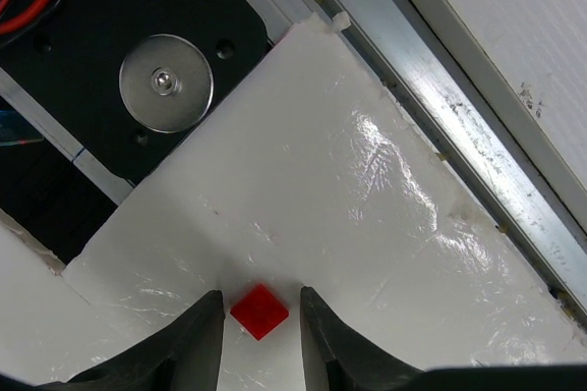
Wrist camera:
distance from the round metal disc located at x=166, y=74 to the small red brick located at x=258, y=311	0.087 m.
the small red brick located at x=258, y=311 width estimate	0.016 m.
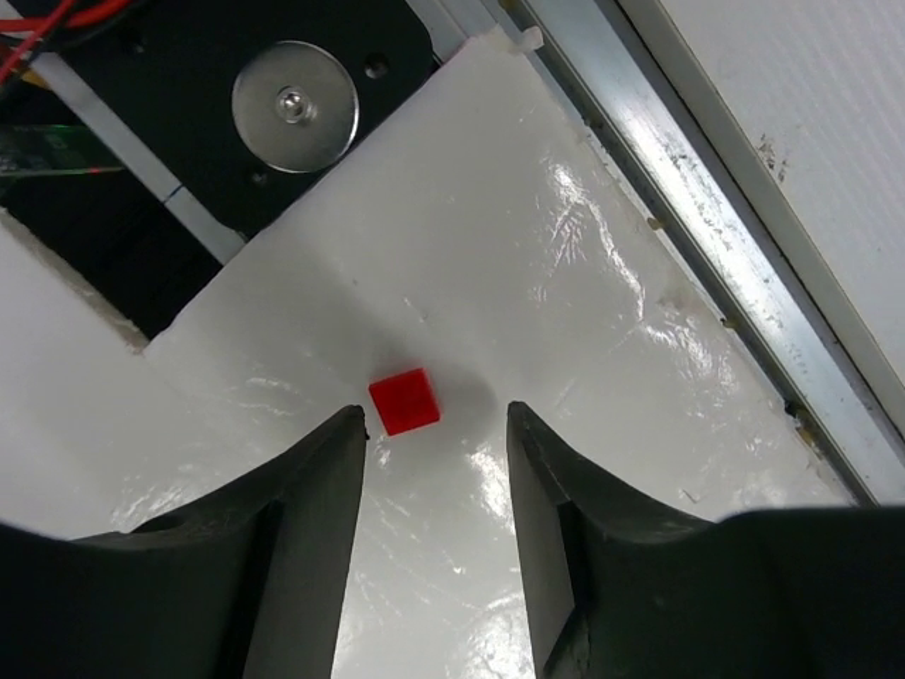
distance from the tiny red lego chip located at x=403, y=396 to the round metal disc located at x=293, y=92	0.083 m.
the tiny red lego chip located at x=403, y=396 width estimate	0.017 m.
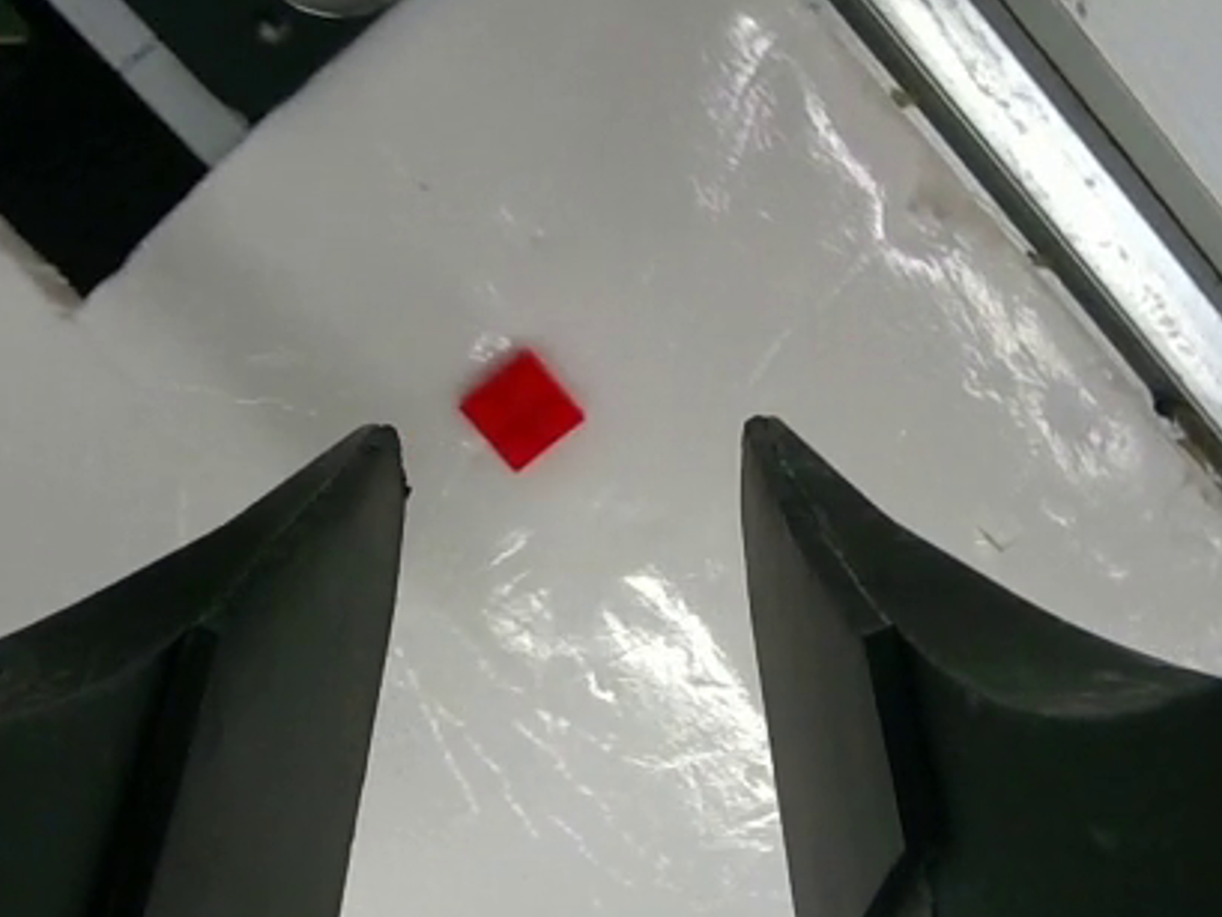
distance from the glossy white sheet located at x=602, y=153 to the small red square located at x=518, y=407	0.047 m.
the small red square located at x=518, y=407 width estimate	0.016 m.
